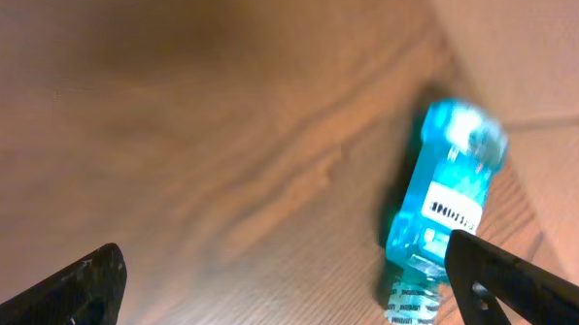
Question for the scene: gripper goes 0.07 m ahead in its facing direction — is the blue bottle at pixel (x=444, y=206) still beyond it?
yes

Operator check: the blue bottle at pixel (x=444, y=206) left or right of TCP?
right

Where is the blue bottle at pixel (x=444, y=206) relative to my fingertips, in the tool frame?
right by 0.125 m, down by 0.064 m, forward by 0.125 m

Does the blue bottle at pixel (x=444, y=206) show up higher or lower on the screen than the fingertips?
higher

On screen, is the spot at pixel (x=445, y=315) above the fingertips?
no

